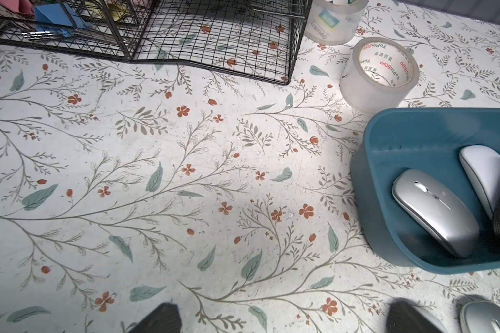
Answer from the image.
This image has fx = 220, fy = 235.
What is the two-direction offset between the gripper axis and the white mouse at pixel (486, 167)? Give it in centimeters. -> 26.7 centimeters to the right, 2.1 centimeters down
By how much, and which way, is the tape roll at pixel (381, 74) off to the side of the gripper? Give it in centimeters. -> 16.0 centimeters to the right
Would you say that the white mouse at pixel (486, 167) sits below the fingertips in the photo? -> no
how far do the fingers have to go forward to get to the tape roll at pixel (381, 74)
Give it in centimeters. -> 32.7 centimeters
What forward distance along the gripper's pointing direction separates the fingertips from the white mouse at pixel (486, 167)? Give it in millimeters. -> 204 millimeters
